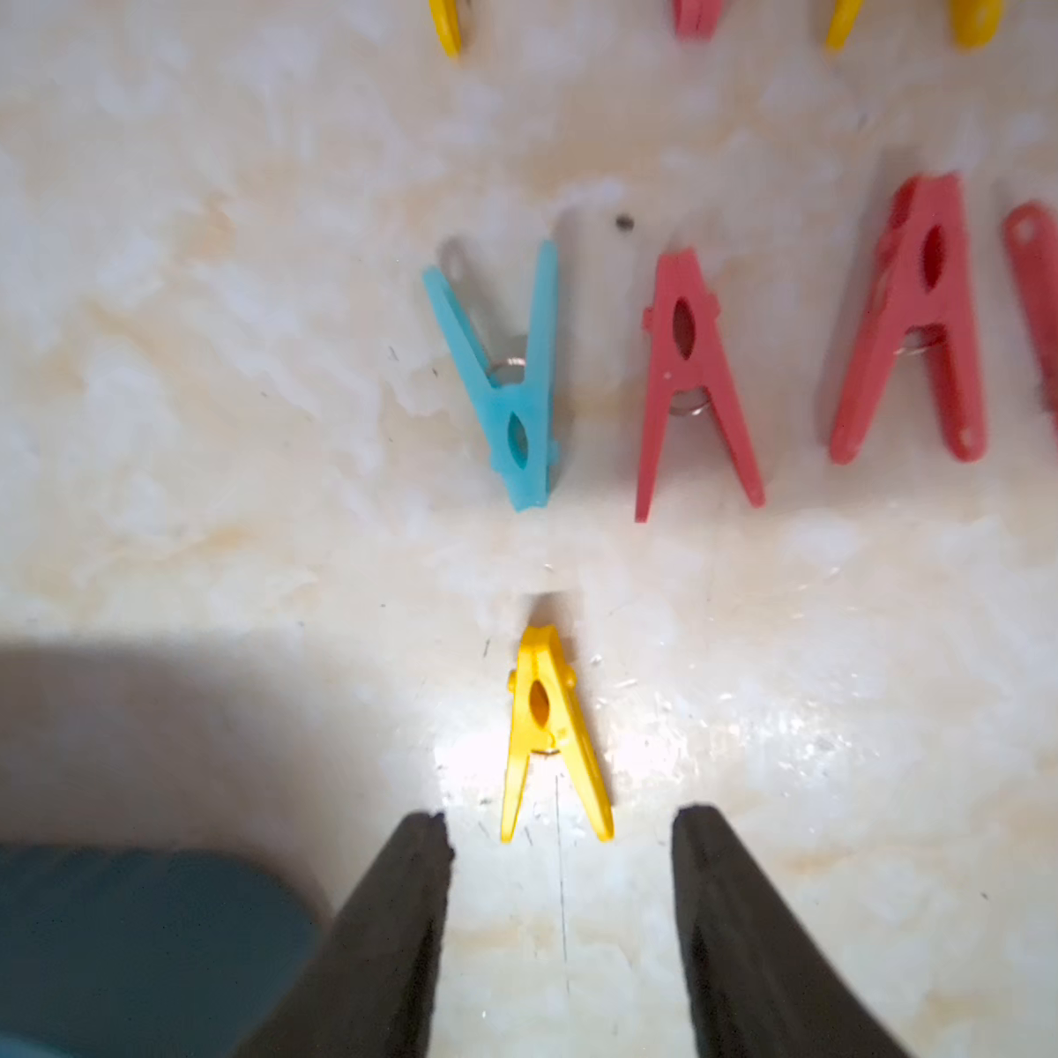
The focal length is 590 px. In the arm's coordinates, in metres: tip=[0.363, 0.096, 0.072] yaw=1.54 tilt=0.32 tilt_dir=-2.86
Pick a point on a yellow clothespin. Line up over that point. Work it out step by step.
Yellow clothespin: at (548, 724)
Going straight down, the gripper lands at: (575, 702)
Offset right in the picture: about -0.007 m
Offset up in the picture: about -0.005 m
Picture right, in the arm's axes = (cos(yaw), sin(yaw)) = (cos(1.54), sin(1.54)) = (0.031, 1.000)
Picture up, in the arm's axes = (-sin(yaw), cos(yaw)) = (-1.000, 0.031)
Move = offset right * picture right + offset up * picture up = -0.007 * (0.031, 1.000) + (-0.005) * (-1.000, 0.031) = (0.005, -0.007) m
New position = tip + move = (0.363, 0.096) + (0.005, -0.007) = (0.368, 0.089) m
Distance to move = sqrt(0.005^2 + (-0.007)^2) = 0.009 m
Lined up before the move (within 0.02 m)? 0.009 < 0.02, so yes
